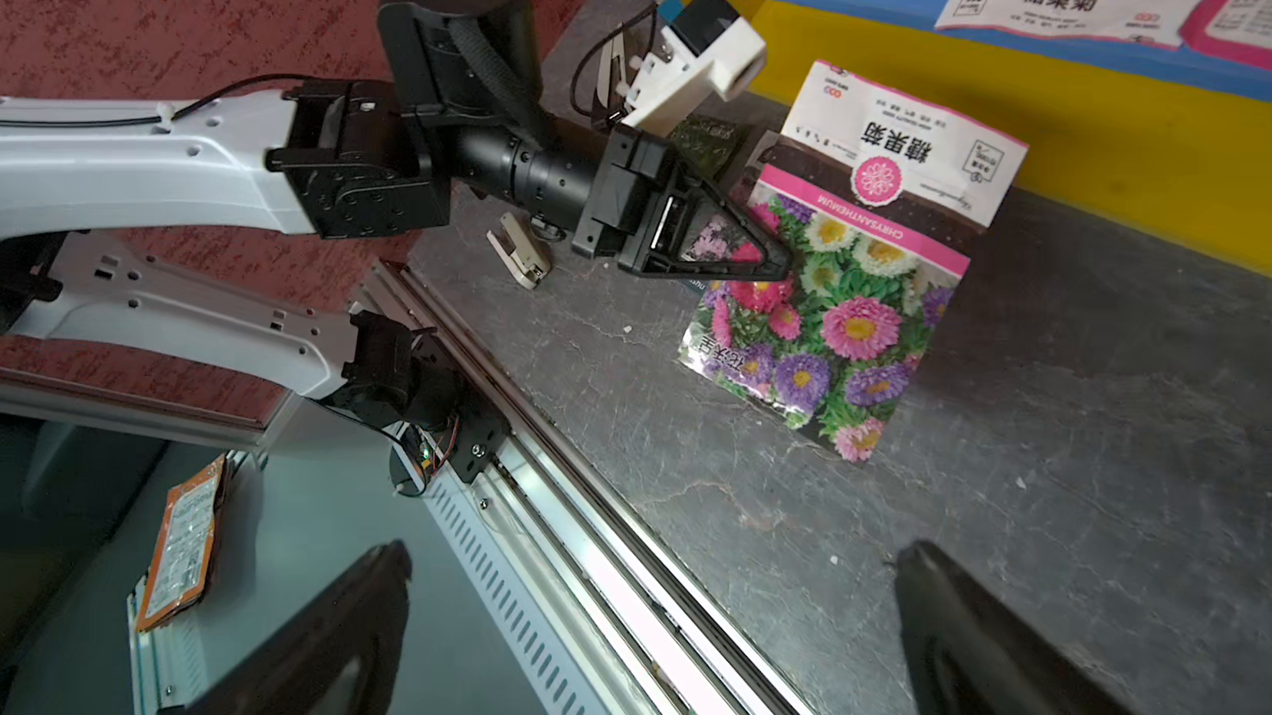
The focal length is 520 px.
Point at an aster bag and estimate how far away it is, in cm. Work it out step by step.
Pixel: (883, 182)
Endpoints: (751, 208), (946, 307)
Apparent span = √((946 − 751)² + (307 − 208)²) = 219 px
Real span ≈ 10.9 cm
Distance = focal length × real span / apparent span = 520 × 10.9 / 219 = 25.9 cm
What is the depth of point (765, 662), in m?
0.353
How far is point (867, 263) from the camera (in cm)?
26.9
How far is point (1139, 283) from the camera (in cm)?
33.2
